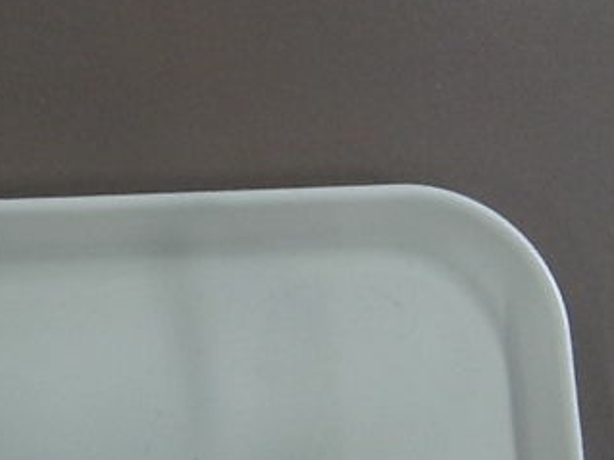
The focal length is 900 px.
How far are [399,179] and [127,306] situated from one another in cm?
6.7

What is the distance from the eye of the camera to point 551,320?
19.3 centimetres

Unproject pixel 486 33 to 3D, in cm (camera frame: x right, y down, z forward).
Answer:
(4.1, -4.5, 21.6)

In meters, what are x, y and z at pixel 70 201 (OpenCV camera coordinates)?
(-0.048, -0.006, 0.181)

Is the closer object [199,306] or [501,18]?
[199,306]

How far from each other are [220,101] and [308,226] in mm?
36

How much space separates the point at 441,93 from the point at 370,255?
1.66 inches

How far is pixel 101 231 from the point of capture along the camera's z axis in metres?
0.19

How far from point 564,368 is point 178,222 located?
0.09m

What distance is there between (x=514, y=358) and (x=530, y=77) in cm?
6.6

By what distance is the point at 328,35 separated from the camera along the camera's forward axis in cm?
21.0

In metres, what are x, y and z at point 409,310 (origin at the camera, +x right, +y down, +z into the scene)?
(0.022, 0.018, 0.198)

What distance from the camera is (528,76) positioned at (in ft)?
0.71

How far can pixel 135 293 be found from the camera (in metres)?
0.19

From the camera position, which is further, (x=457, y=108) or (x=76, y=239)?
(x=457, y=108)

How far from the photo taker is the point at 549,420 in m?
0.19

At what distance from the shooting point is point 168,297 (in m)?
0.19

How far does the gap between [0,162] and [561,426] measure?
0.434 ft

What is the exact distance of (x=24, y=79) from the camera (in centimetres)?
19.6

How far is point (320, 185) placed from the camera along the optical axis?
0.662 feet
